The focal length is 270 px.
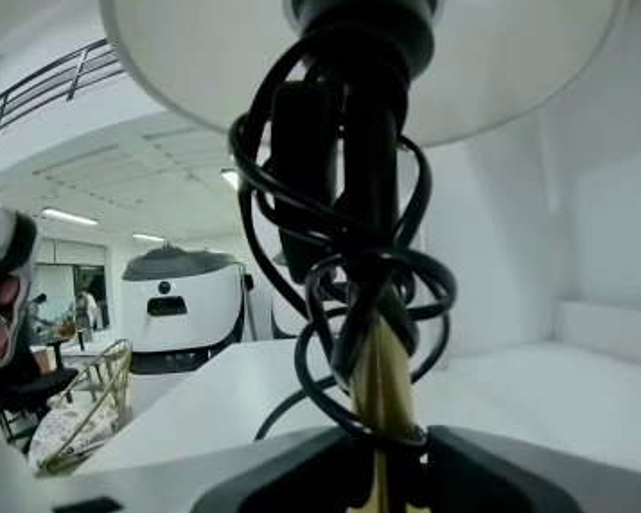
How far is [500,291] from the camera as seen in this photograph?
311 mm

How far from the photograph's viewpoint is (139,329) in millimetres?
1016

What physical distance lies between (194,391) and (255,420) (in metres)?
0.135

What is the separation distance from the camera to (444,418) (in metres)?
0.193

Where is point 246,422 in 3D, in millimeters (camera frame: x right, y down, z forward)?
(-79, 160, 242)

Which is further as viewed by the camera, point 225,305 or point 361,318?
point 225,305

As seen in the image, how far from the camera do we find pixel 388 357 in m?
0.081

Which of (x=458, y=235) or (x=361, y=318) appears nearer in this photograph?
(x=361, y=318)

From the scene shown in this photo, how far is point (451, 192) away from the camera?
0.321m

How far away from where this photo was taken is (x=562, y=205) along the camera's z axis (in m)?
0.311

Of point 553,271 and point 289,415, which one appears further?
point 553,271

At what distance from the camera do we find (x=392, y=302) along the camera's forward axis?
82mm

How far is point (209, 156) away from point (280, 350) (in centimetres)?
326.9

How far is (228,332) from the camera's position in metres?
1.118

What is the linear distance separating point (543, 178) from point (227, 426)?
52.3 centimetres

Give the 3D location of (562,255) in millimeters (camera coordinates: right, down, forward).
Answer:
(360, -11, 309)

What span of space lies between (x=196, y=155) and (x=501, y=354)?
355.8cm
